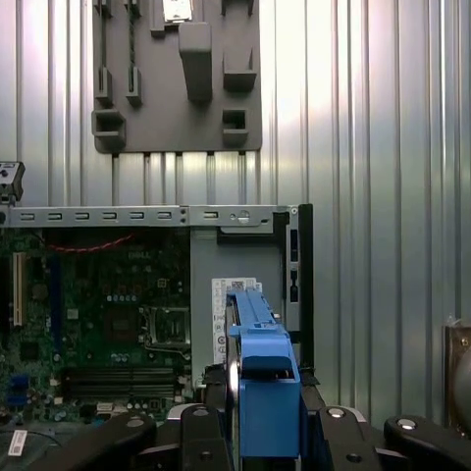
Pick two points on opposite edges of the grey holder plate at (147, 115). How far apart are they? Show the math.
Real size ≈ 15.6 cm
Edge pixels: (177, 24), (177, 151)
Apparent size = 151 - 24 = 127 px
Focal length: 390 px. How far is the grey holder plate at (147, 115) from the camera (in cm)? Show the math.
Depth = focal length · real size / apparent size = 390 · 15.6 / 127 = 47.9 cm
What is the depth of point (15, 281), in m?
0.45
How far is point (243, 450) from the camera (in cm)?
13.1
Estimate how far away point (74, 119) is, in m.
0.48
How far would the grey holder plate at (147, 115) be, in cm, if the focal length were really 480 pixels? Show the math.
Depth = focal length · real size / apparent size = 480 · 15.6 / 127 = 59.0 cm
